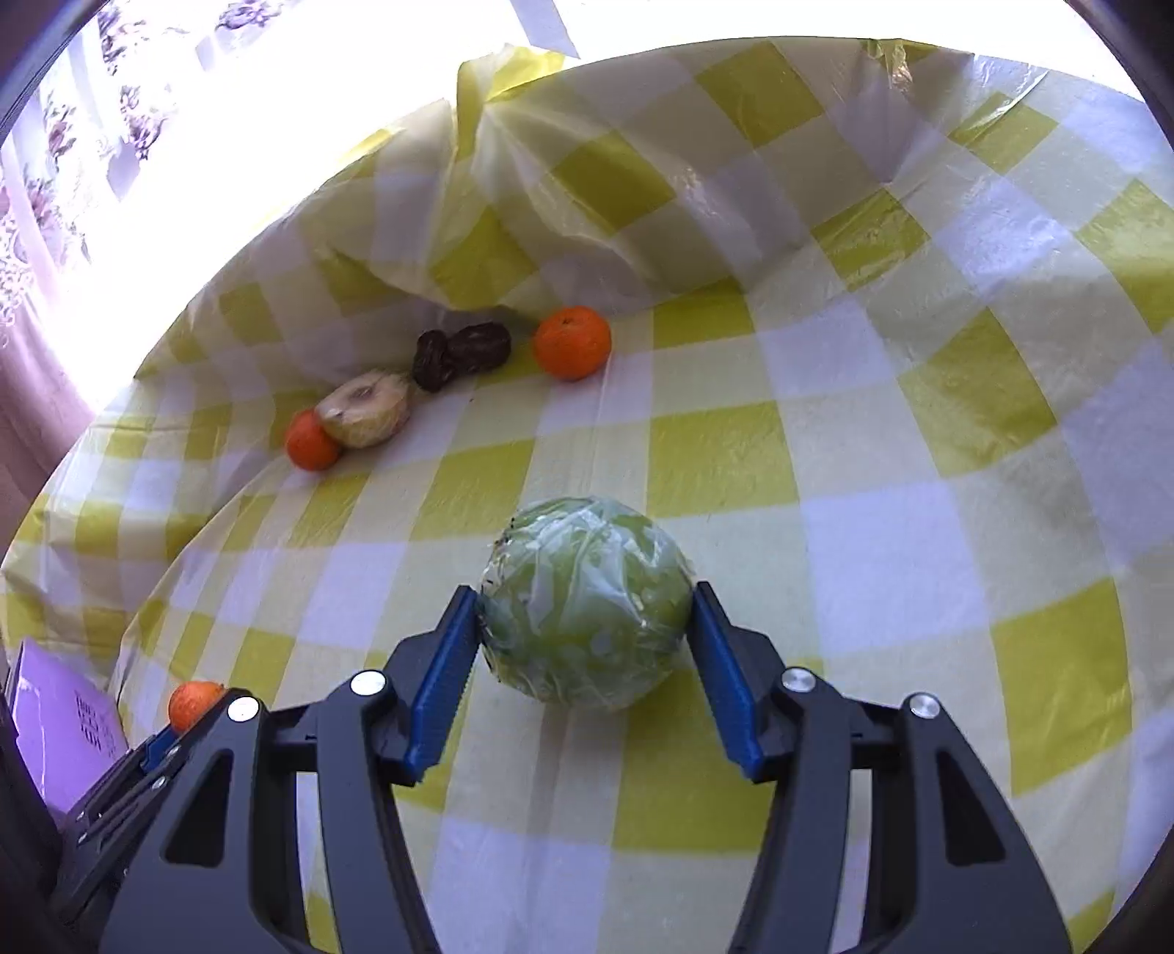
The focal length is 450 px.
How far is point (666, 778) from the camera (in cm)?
10.4
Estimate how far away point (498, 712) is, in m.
0.134
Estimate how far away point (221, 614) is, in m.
0.225
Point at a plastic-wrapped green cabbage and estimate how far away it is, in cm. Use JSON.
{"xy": [585, 588], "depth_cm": 9.8}
